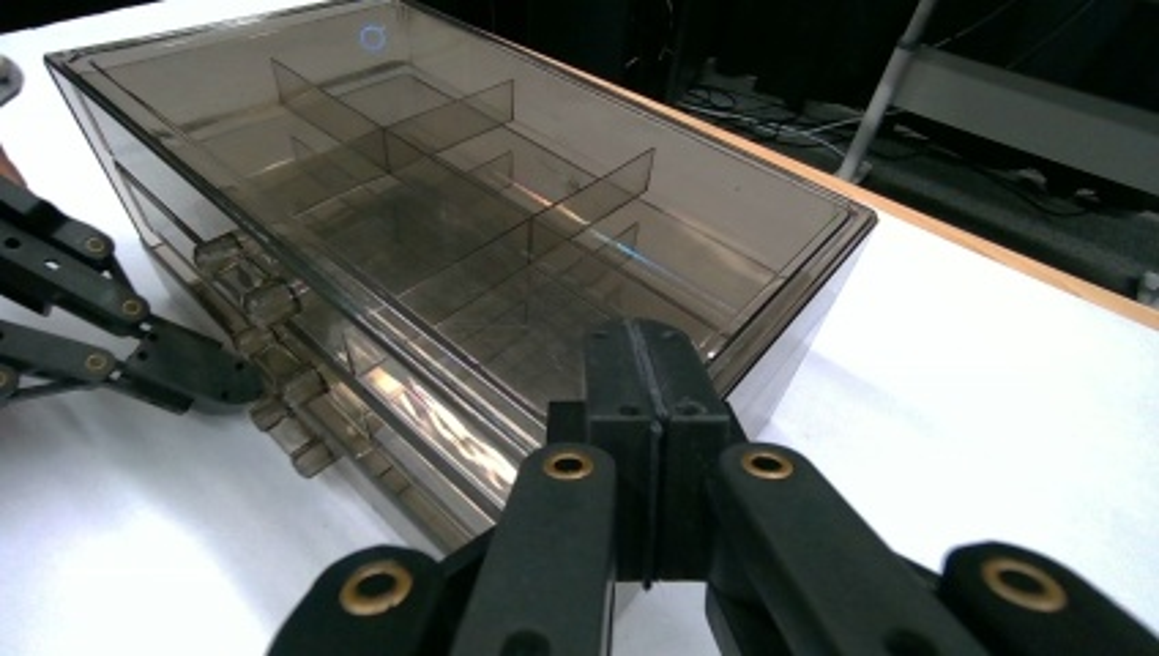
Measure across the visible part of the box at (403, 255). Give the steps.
Physical size ~ 17.9 cm
Edge pixels: (300, 470), (506, 44)
Size in the image = sqrt((506 - 300)**2 + (470 - 44)**2) = 473 px
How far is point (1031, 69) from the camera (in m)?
1.565
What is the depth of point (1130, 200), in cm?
167.1
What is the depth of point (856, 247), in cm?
17.6
